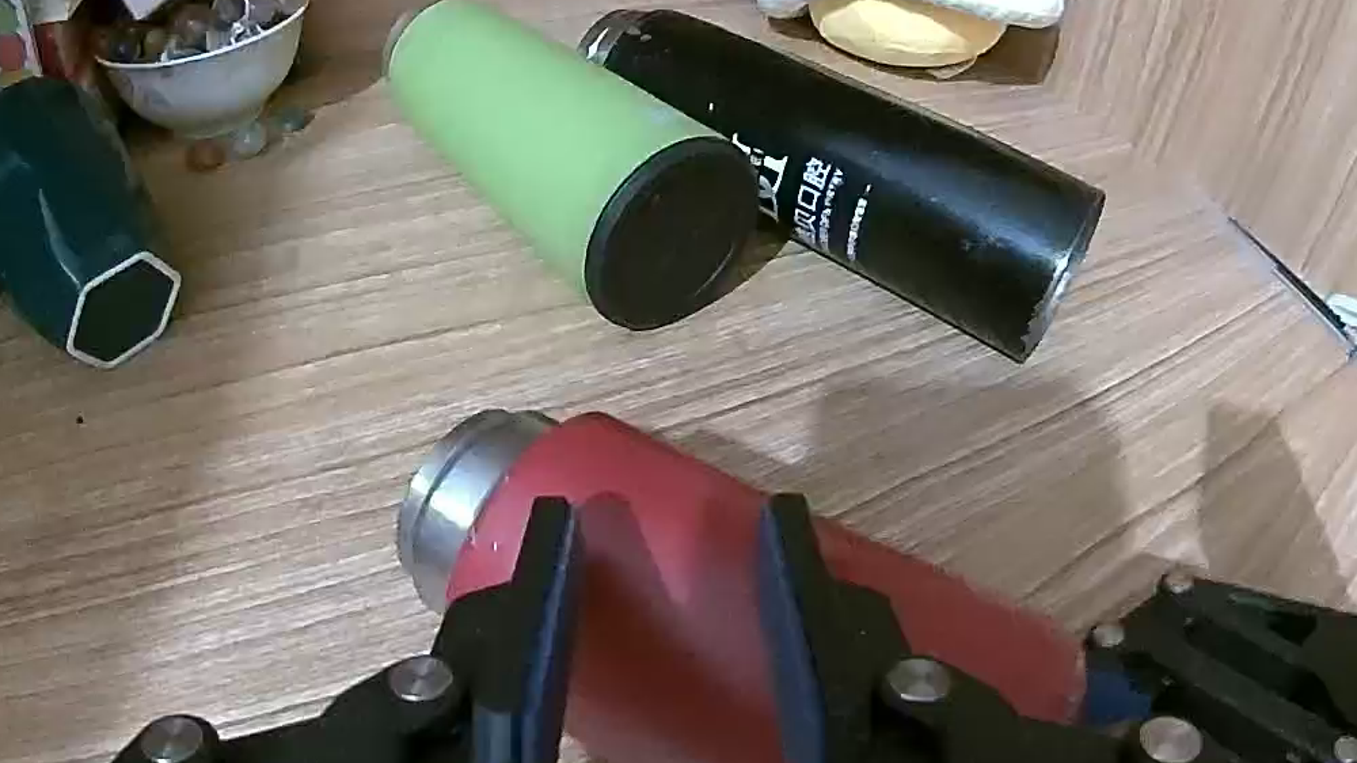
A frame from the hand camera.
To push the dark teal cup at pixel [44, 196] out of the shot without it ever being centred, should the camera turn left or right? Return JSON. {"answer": "right"}
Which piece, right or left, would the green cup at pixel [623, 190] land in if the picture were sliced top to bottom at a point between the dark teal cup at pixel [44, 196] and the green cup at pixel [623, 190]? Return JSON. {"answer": "right"}
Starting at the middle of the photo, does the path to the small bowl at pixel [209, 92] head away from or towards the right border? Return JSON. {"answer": "away from"}
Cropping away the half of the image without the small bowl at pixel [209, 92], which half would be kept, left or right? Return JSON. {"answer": "left"}
